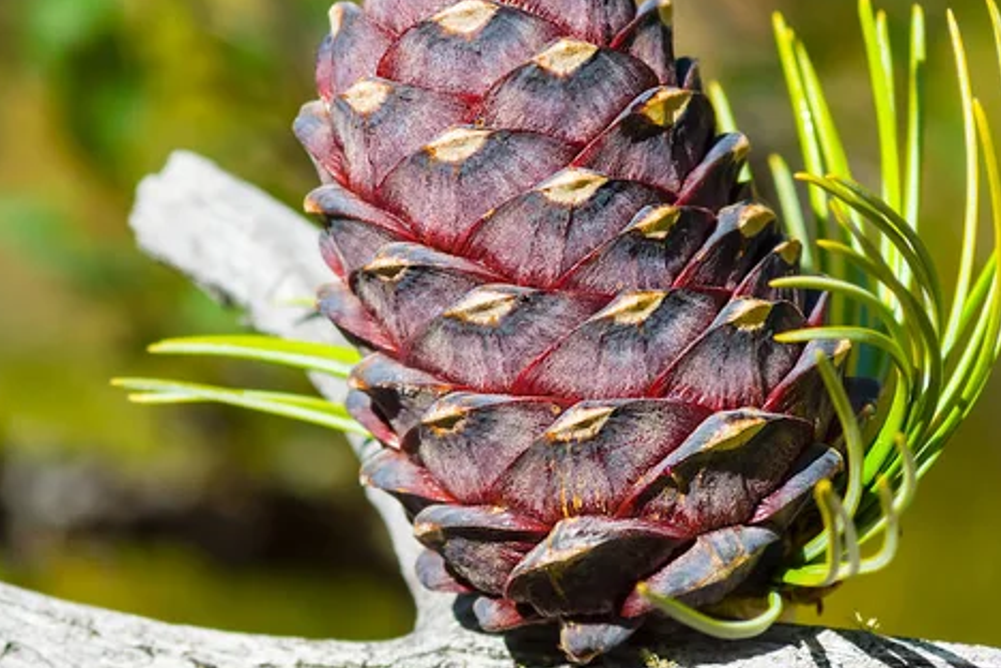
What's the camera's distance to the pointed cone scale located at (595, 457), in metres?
0.195 metres
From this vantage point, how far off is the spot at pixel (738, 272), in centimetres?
20.3 centimetres
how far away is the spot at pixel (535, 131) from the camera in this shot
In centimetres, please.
19.7 centimetres
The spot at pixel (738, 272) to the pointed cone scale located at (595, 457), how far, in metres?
0.025 metres
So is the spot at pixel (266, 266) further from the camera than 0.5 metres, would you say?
no
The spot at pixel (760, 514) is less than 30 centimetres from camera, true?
yes
